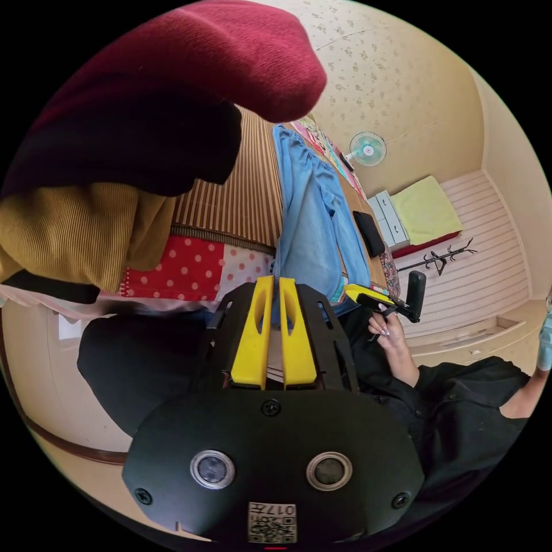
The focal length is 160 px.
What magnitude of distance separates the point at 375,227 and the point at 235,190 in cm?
94.5

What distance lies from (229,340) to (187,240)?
0.463ft

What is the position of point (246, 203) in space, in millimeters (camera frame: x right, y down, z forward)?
(-49, -124, 235)

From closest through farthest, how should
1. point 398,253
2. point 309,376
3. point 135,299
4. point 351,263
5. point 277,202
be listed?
point 309,376
point 135,299
point 277,202
point 351,263
point 398,253

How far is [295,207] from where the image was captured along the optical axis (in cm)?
32.5

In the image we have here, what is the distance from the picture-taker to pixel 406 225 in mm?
1812

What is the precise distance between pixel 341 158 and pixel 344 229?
125.5cm

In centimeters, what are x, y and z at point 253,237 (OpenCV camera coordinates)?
(-3.4, -6.3, 22.6)

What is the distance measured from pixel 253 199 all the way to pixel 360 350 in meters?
0.546

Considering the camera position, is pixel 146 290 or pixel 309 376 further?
pixel 146 290

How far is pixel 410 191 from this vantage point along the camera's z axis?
1688mm

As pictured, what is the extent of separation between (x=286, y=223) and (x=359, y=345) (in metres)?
0.480

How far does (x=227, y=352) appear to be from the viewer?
69 mm

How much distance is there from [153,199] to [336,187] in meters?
0.765

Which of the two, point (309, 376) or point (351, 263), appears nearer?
point (309, 376)

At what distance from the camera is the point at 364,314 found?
0.576 meters

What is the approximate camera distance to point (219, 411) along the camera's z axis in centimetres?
4.3

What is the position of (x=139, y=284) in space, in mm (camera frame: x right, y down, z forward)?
(-144, 3, 131)

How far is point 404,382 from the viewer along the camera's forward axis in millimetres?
300

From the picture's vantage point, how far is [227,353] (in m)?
0.069

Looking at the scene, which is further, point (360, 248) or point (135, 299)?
point (360, 248)

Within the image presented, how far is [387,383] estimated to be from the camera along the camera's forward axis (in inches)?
12.66

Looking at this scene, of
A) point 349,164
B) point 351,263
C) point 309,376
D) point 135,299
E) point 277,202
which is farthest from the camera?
point 349,164
